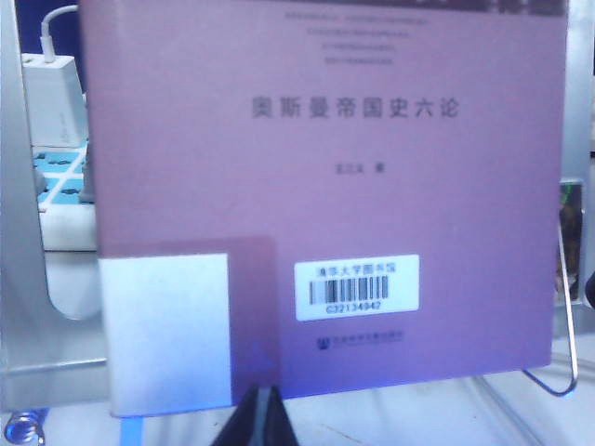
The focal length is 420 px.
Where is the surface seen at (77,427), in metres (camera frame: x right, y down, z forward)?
(-0.129, 0.116, 0.240)

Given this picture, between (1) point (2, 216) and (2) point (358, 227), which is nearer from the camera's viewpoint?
(2) point (358, 227)

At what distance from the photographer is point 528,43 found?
0.133 meters

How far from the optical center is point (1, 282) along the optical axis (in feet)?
0.525

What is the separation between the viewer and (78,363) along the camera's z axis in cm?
17.0

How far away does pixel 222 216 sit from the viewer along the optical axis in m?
0.123

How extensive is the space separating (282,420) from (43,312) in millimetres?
128

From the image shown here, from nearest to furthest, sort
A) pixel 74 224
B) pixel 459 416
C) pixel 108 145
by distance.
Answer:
pixel 108 145
pixel 459 416
pixel 74 224

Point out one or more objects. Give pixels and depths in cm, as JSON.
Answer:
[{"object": "metal bookend", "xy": [19, 279], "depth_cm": 16.1}, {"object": "purple book", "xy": [326, 186], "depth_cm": 12.7}]

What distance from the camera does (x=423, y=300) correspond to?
0.460ft

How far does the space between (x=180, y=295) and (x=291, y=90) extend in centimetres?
6.7

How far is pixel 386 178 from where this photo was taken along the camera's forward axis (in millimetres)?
131

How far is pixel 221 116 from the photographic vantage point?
118 millimetres

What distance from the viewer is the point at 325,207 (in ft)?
0.420

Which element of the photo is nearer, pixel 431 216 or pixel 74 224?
pixel 431 216

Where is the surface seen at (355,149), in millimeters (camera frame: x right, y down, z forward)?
(15, -23, 127)

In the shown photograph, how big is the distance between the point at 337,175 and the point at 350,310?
0.044 m

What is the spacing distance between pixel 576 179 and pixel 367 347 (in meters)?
0.136
